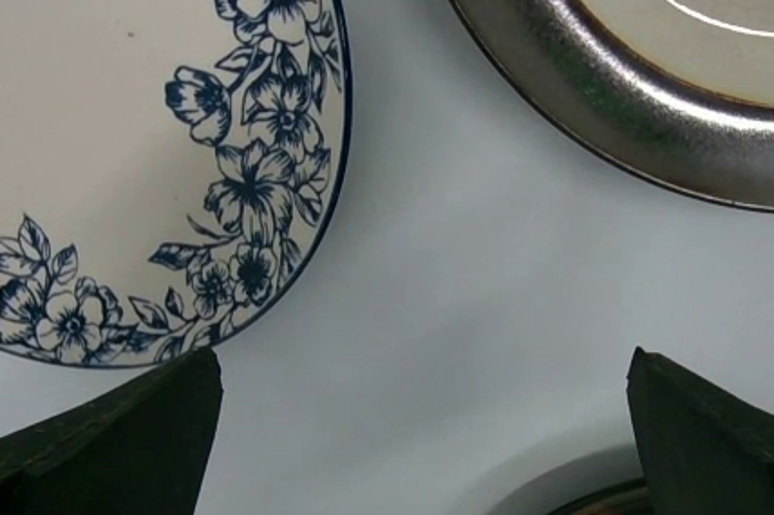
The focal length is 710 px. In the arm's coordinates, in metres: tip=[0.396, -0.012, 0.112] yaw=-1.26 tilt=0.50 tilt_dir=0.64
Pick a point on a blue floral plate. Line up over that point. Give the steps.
Blue floral plate: pixel (111, 62)
Spot straight below the gripper: (482, 222)
Gap right in the picture ≈ -0.115 m
Gap up in the picture ≈ 0.053 m
Picture right, in the arm's axes = (cos(yaw), sin(yaw)) = (cos(-1.26), sin(-1.26)) = (0.306, -0.952)
Picture up, in the arm's axes = (-sin(yaw), cos(yaw)) = (0.952, 0.306)
Move = gap right × picture right + gap up × picture up = -0.115 × (0.306, -0.952) + 0.053 × (0.952, 0.306) = (0.015, 0.126) m
Goal = tip + move = (0.396, -0.012) + (0.015, 0.126) = (0.411, 0.114) m
Distance to move = √(0.015² + 0.126²) = 0.127 m
Lined up before moving (within 0.02 m)? 0.127 ≥ 0.02, so no
